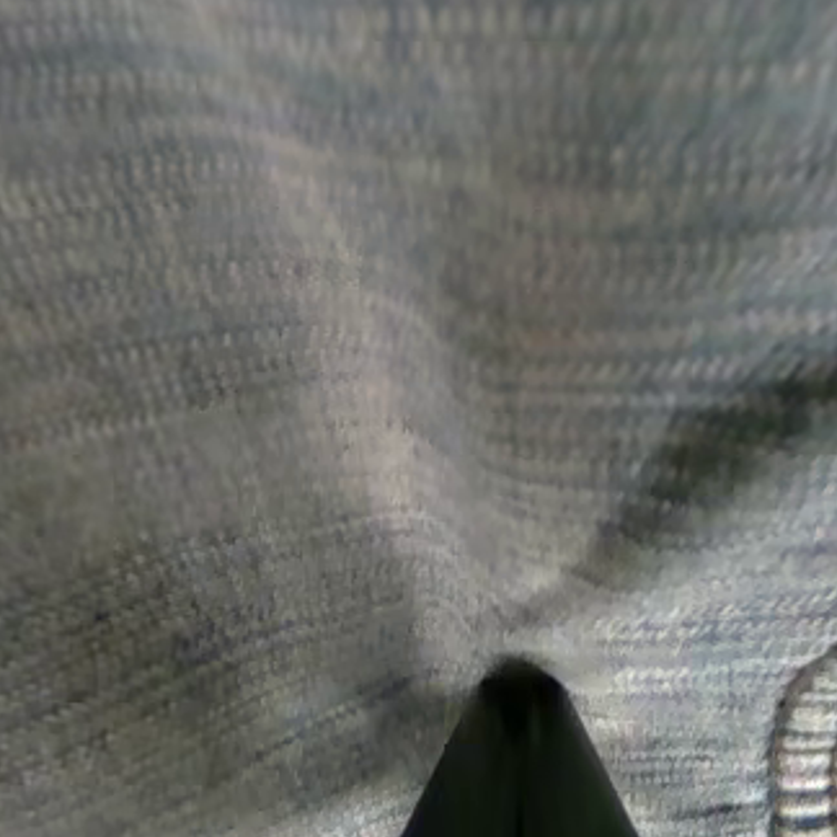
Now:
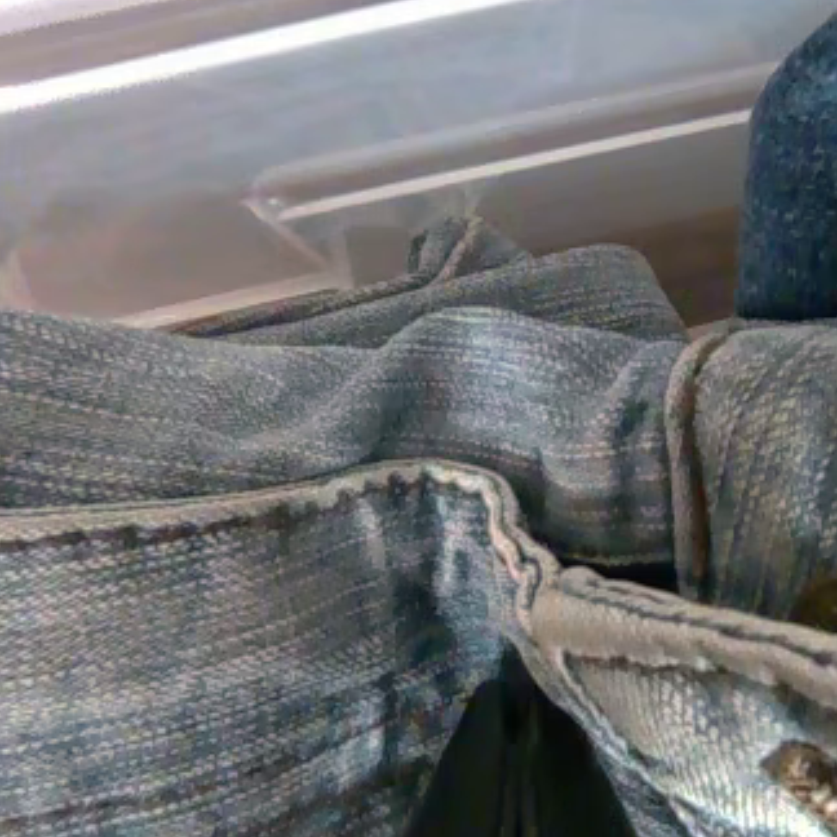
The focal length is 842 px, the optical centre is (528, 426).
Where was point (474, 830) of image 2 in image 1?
on the gripper
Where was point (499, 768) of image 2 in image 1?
on the gripper
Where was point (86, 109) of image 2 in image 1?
out of view
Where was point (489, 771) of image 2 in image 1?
on the gripper
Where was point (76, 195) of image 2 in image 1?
out of view
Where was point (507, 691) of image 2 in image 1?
on the gripper
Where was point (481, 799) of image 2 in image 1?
on the gripper
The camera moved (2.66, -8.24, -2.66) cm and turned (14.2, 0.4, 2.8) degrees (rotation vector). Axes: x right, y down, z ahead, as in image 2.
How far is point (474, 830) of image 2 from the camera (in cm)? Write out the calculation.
In image 1: it moves with the camera, so can't triangulate
Estimated depth ~ 6.2 cm
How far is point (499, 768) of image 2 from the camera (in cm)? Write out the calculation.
In image 1: it moves with the camera, so can't triangulate
Estimated depth ~ 7.2 cm
